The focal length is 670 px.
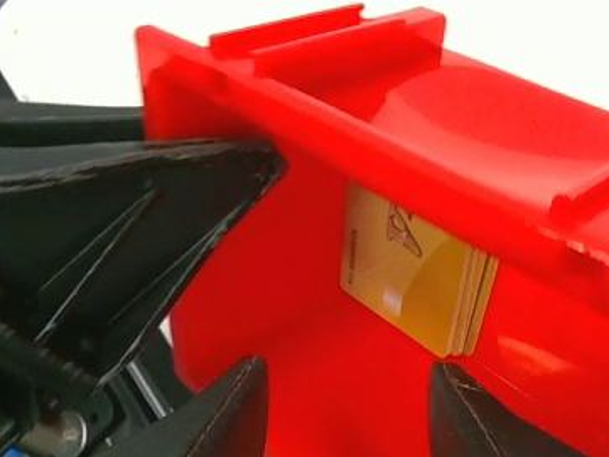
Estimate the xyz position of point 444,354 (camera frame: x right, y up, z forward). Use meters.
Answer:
(0.048, -0.044, 0.224)

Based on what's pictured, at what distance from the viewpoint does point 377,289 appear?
9.28 inches

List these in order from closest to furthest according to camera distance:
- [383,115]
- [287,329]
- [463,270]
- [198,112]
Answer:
1. [383,115]
2. [198,112]
3. [463,270]
4. [287,329]

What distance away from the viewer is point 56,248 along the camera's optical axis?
17.2 centimetres

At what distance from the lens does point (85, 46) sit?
50.2cm

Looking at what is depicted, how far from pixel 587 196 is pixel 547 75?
0.848 feet

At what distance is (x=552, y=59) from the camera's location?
0.339 m

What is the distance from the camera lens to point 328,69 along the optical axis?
165 millimetres

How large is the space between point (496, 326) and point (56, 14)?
44.4 centimetres

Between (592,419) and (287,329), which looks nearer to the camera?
(592,419)

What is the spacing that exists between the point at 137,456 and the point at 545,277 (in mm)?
65

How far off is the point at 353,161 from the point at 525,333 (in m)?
0.109

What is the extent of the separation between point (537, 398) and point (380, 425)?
52 mm

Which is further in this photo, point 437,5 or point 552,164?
point 437,5

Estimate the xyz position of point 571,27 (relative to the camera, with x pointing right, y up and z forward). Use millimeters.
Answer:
(136, 103, 339)

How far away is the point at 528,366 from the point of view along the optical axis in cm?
20.5

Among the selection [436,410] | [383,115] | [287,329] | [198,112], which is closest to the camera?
[436,410]

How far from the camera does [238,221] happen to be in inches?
7.53

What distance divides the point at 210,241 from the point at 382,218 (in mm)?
61

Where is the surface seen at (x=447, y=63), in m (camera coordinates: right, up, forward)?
(0.040, 0.046, 0.186)

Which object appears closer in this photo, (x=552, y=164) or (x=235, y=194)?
(x=552, y=164)

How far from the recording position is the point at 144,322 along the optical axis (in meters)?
0.184

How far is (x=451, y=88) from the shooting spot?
17.1 cm
